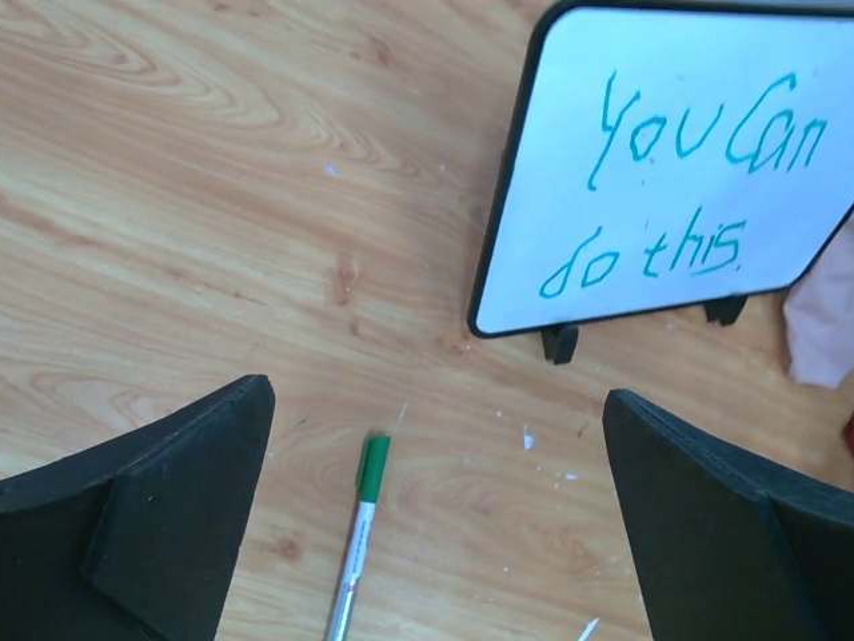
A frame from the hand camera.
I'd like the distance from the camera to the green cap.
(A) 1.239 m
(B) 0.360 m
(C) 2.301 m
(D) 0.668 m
B
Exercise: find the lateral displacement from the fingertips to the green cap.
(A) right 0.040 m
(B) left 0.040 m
B
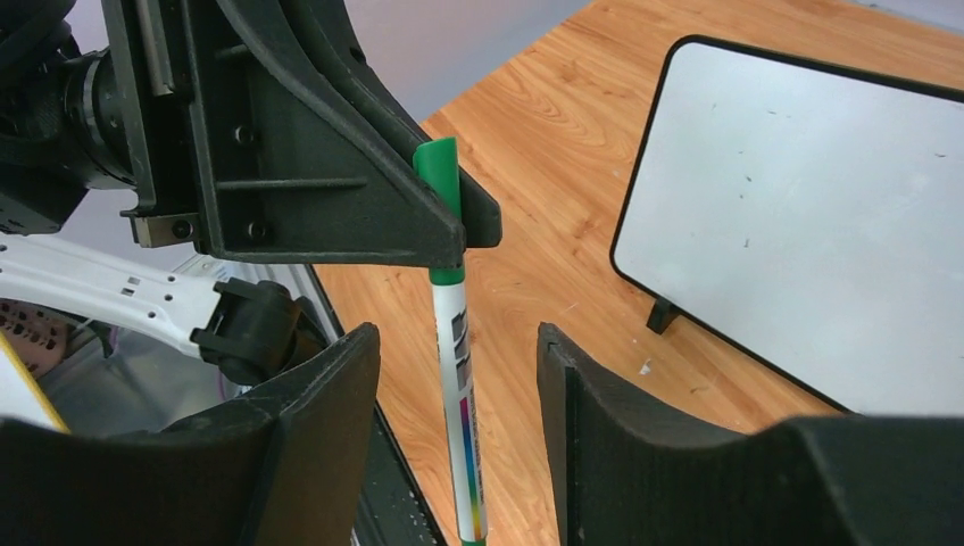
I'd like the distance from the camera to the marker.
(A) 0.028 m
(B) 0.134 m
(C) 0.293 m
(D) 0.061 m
B
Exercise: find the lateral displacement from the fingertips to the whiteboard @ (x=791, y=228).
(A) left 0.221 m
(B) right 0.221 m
B
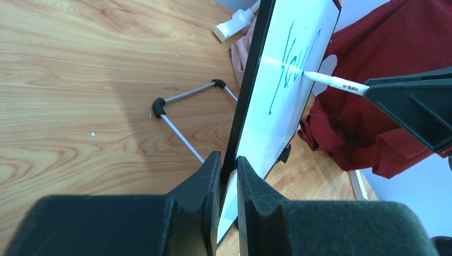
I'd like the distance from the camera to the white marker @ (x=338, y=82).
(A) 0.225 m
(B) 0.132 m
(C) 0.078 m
A
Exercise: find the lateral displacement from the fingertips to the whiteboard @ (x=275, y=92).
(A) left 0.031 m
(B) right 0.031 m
B
